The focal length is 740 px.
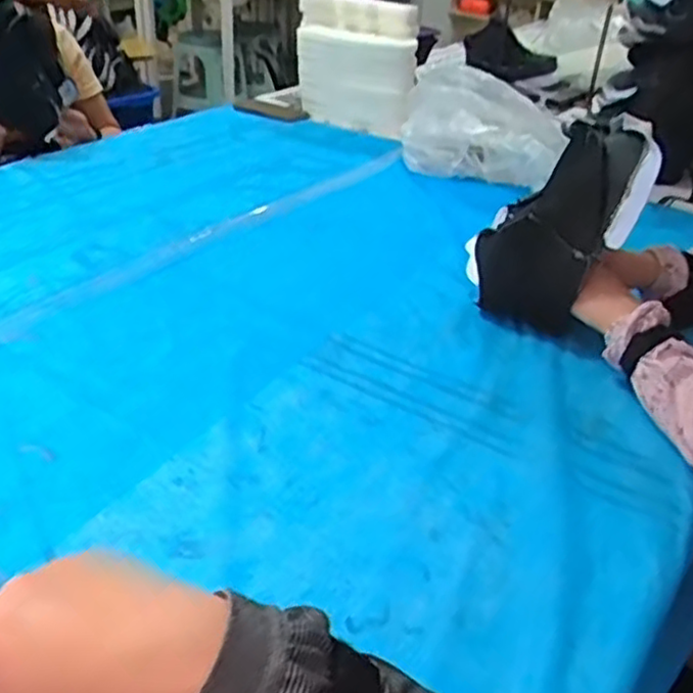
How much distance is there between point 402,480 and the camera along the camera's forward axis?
0.69 m

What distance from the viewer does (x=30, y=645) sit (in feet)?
1.00

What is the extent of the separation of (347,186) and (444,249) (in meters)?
0.31

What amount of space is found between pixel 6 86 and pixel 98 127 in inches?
13.55

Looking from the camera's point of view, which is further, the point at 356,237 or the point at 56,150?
the point at 56,150

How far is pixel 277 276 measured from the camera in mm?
1048

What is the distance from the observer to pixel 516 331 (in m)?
0.94

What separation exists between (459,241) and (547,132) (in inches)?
11.84

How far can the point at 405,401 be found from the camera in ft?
2.67

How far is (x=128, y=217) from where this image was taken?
1139 mm

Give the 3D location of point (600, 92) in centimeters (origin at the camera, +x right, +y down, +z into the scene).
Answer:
(50.1, -50.1, 146.7)

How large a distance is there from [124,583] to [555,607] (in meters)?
0.38

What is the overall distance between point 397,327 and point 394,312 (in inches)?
1.72

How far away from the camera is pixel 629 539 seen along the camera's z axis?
0.66 metres

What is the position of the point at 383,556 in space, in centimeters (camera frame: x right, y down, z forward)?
(3.1, 17.5, 61.7)

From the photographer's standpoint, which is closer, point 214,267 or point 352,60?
point 214,267

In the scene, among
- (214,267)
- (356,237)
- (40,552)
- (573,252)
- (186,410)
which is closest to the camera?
(40,552)

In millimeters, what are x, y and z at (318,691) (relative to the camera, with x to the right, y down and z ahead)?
(-12, 148, 318)

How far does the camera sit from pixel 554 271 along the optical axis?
88.1cm

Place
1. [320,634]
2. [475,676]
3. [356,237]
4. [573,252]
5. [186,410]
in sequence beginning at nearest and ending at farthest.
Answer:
[320,634] → [475,676] → [186,410] → [573,252] → [356,237]

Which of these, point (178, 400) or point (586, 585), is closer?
point (586, 585)

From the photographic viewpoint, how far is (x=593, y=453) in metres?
0.77

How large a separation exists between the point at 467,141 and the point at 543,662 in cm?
100.5
